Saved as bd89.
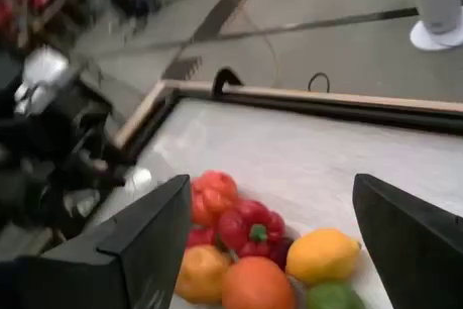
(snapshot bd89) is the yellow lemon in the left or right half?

right

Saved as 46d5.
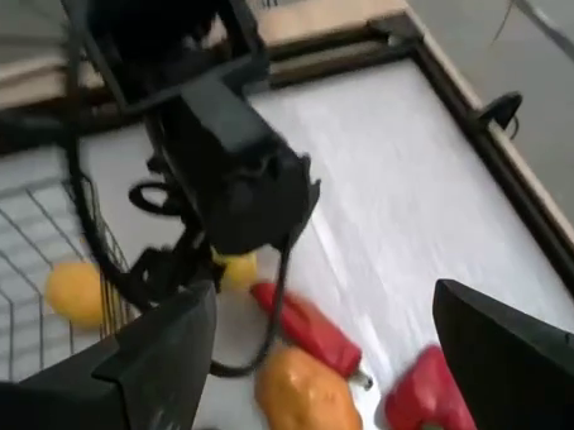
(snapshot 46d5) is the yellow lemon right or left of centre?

left

